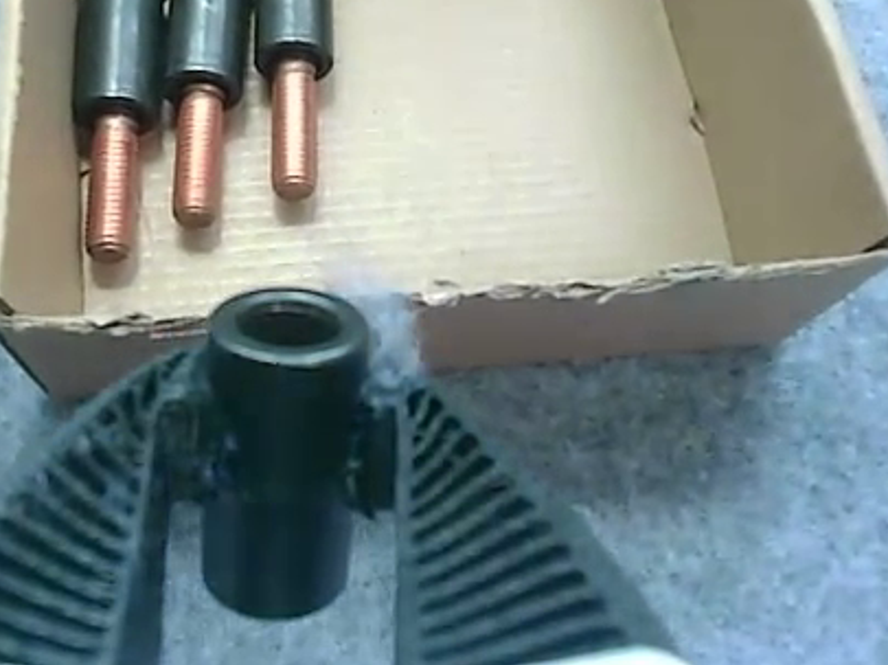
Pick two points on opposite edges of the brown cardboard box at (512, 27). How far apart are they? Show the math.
Physical size ≈ 15.2 cm
Endpoints: (0, 37), (836, 21)
Apparent size = sqrt((836 - 0)^2 + (37 - 21)^2) = 836 px
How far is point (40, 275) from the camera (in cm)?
17.4
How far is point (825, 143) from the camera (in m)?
0.183
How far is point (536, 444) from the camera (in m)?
0.197
